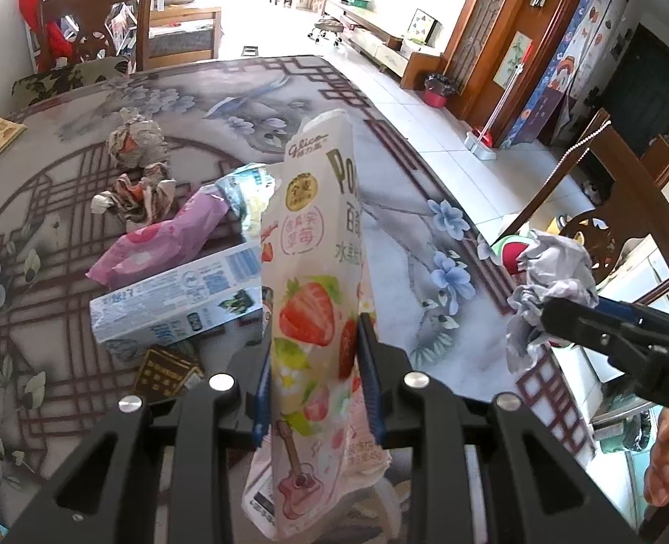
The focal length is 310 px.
(1) At what distance from the camera does the spot at pixel (455,128) appear in cm?
Solution: 212.0
(2) Tell me if the spot at pixel (442,119) is beyond 300 centimeters from the camera.
Solution: no
(3) Estimate depth: the spot at pixel (340,31). Measure in cm.
Solution: 259.2
